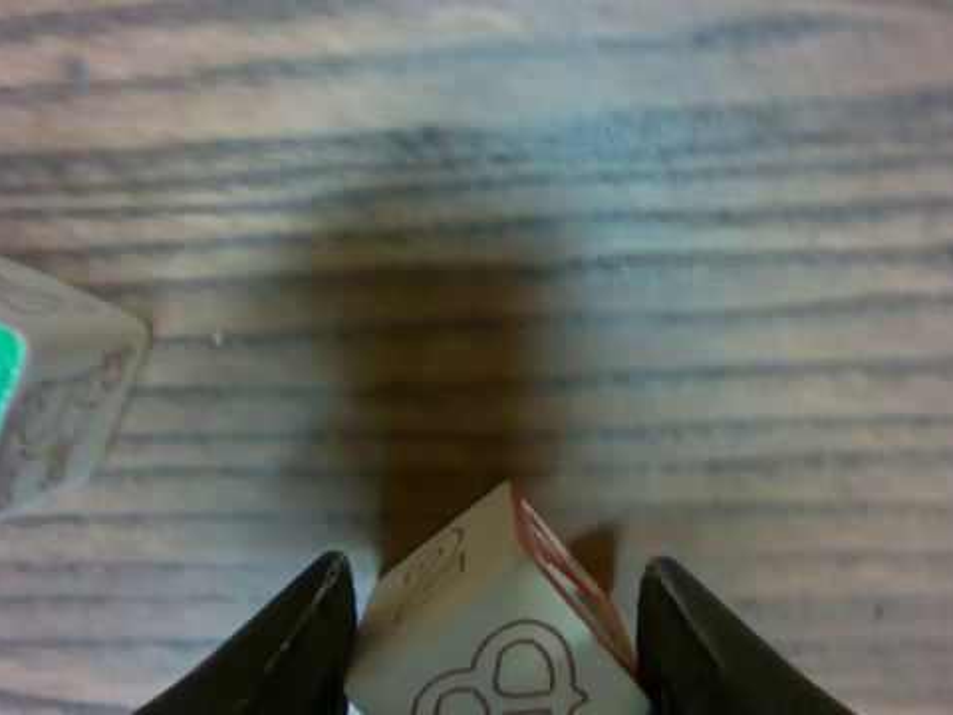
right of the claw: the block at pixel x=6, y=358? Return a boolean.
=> False
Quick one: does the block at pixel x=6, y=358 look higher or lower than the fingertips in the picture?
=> Higher
